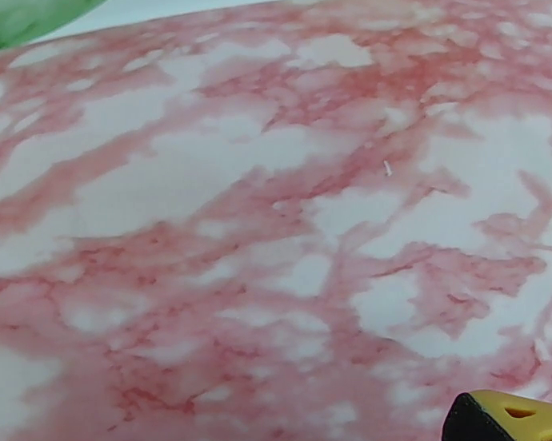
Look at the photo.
Which is closer: pixel [274, 326], pixel [463, 64]? Answer: pixel [274, 326]
Depth of pixel [36, 89] from the viewer? In cm, please. Answer: 32.3
What's the depth of pixel [38, 260] in this frame? In cm, please. Answer: 23.2
Which is closer to where the photo was taken from, pixel [154, 133] or pixel [163, 64]? Answer: pixel [154, 133]
What's the depth to pixel [270, 327]? In cm, please. Answer: 20.8
